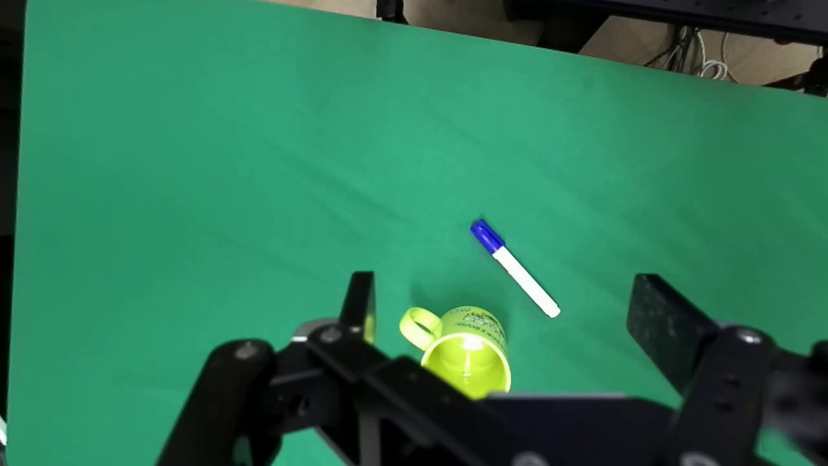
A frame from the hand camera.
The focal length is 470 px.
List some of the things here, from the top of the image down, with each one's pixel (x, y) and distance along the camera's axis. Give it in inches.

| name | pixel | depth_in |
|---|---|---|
| blue and white marker | [487, 237] | 19.7 |
| yellow-green mug | [465, 347] | 21.0 |

